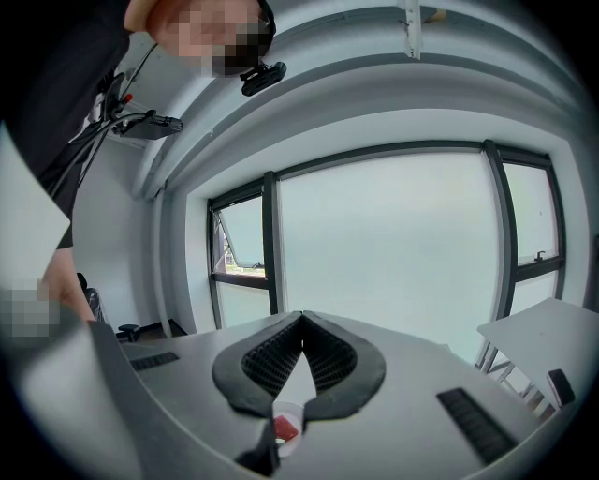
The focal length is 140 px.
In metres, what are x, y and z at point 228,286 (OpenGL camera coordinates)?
(-0.755, -0.487, -1.346)

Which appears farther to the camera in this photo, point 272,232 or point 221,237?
point 221,237

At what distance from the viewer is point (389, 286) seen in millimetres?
765

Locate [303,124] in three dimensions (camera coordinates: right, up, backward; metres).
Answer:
(0.013, 0.614, -0.630)

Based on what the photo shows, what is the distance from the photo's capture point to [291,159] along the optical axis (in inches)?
34.55

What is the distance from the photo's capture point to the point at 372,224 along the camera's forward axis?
2.664ft

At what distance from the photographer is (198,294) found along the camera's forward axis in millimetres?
1270

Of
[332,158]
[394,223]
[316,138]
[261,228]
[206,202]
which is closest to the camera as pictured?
[316,138]

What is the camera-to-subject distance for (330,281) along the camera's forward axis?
925mm

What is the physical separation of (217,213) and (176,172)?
655 millimetres

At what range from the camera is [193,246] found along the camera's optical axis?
4.150ft

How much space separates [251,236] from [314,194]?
0.754 metres

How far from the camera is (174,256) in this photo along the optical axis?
1.369 meters

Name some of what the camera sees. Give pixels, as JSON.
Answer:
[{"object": "meat", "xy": [284, 428]}]

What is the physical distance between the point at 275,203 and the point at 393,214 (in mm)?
814

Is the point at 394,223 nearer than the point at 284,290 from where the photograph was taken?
Yes

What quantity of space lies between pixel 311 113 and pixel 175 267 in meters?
2.017

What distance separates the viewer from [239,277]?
3.898 ft
